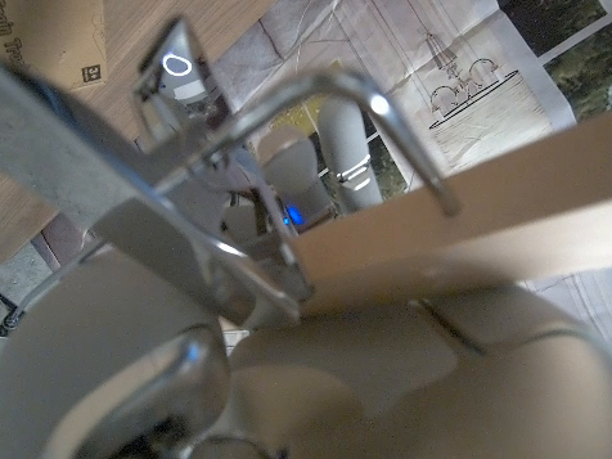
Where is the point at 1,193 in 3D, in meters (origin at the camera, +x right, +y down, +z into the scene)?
(-0.536, -0.058, 0.459)

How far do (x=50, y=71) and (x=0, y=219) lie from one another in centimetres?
50.9

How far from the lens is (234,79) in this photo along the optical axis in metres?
0.52

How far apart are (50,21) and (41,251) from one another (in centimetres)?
80.3

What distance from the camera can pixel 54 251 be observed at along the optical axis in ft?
2.40

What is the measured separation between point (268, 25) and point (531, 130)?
0.41 meters

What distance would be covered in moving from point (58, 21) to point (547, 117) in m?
0.52

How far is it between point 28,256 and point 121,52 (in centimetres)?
76.1

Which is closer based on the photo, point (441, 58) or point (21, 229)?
point (441, 58)

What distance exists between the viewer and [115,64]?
1.217ft

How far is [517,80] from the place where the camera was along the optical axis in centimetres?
39.1

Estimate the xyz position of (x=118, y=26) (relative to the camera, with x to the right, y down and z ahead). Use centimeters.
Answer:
(-22.1, -22.0, 32.4)

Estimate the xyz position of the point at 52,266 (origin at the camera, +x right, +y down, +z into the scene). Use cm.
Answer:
(-72.2, 9.8, 74.9)

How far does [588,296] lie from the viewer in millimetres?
485

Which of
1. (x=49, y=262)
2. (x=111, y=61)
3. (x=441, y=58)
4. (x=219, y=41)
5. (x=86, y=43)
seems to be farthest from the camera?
(x=49, y=262)

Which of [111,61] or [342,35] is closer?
[111,61]

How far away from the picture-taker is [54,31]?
0.21 metres

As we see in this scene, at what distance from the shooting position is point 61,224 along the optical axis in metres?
0.70

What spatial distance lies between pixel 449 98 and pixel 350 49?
0.518 ft

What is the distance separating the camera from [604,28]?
14.65 inches

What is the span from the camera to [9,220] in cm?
55.6

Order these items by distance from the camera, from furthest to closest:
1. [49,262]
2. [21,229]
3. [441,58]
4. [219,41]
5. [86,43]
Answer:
[49,262] → [21,229] → [219,41] → [441,58] → [86,43]

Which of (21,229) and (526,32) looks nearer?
(526,32)
